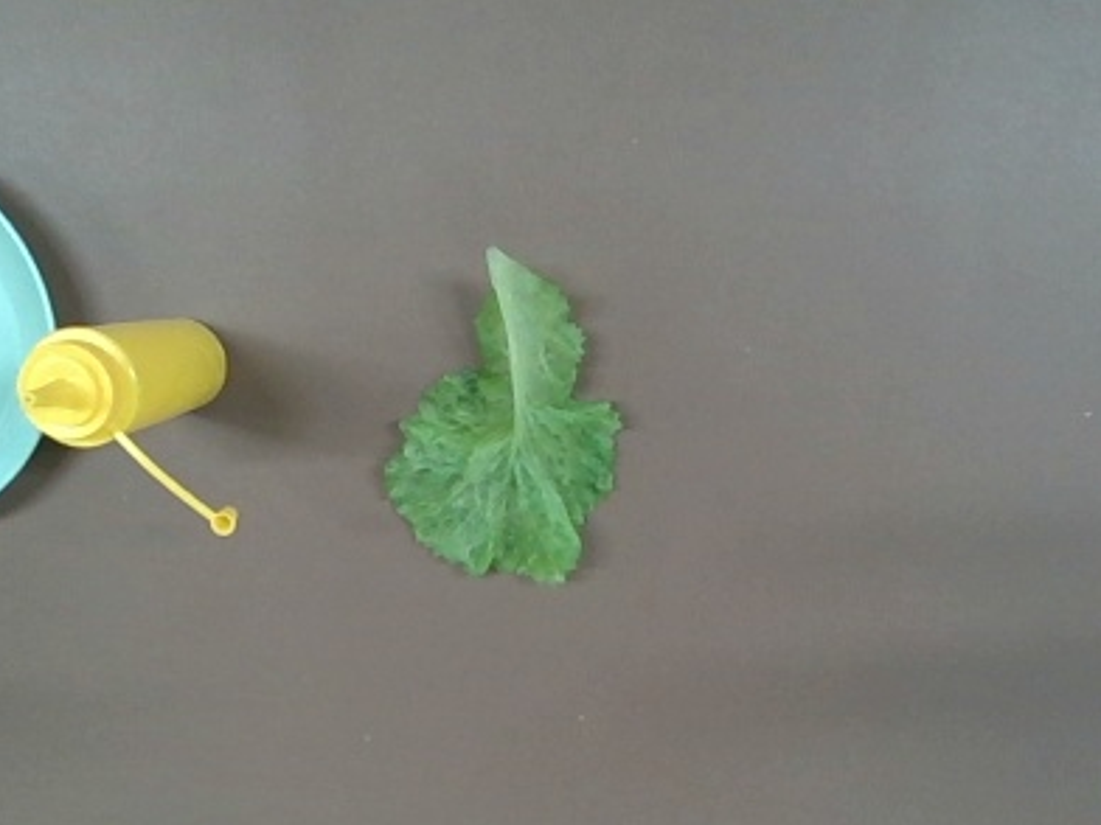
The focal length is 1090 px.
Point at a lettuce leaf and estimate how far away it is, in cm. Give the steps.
Location: (509, 447)
Opposite edges: (455, 566), (575, 322)
Apparent span = √((575 - 455)² + (566 - 322)²) = 272 px
Actual span ≈ 14.3 cm
Distance = focal length · actual span / apparent span = 1090 · 14.3 / 272 = 57.3 cm
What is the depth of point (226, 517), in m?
0.43
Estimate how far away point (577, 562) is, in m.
0.58
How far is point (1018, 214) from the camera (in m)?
0.54
